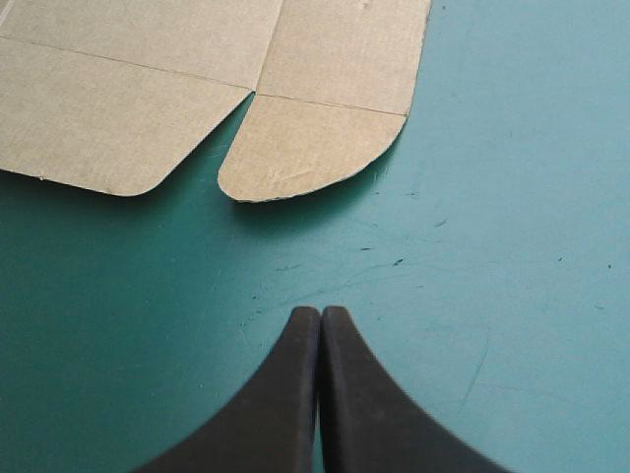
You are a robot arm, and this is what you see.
- distance camera the spot at pixel (86, 347)
[cm] Roughly is fine. Reply in plain English.
- 25 centimeters from the camera.
- distance camera the spot at pixel (38, 103)
[cm] Roughly is fine. Reply in plain English.
- 30 centimeters from the camera.
- distance camera the spot at pixel (457, 367)
[cm] Roughly is fine. Reply in plain English.
- 23 centimeters from the camera.
- distance camera the spot at pixel (138, 164)
[cm] Roughly is fine. Reply in plain English.
- 28 centimeters from the camera.
- distance camera the spot at pixel (17, 422)
[cm] Roughly is fine. Reply in plain English.
- 23 centimeters from the camera.
- distance camera the spot at pixel (303, 90)
[cm] Roughly is fine. Reply in plain English.
- 30 centimeters from the camera.
- I'd like the distance from the camera to the spot at pixel (72, 304). [cm] Roughly is fine. Reply in plain English.
- The camera is 26 centimeters from the spot at pixel (72, 304).
